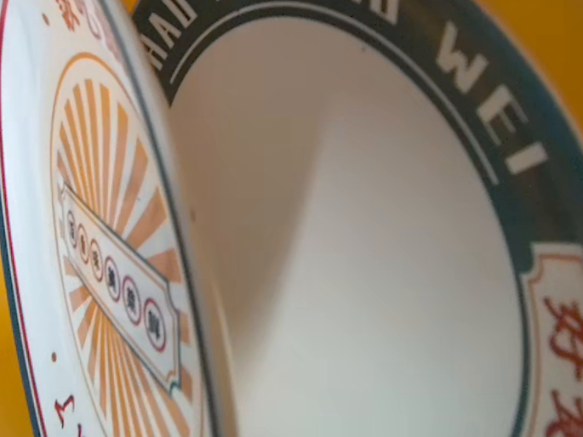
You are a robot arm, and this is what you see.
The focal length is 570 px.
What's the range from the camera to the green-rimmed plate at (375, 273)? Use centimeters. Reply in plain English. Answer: The depth is 14.0cm.
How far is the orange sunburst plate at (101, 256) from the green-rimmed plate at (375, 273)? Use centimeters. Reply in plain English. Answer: ~7.4cm
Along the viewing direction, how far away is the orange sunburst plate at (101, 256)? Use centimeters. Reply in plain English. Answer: About 15.6cm.
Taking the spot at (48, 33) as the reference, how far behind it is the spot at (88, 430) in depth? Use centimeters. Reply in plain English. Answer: I'd say 4.8cm.
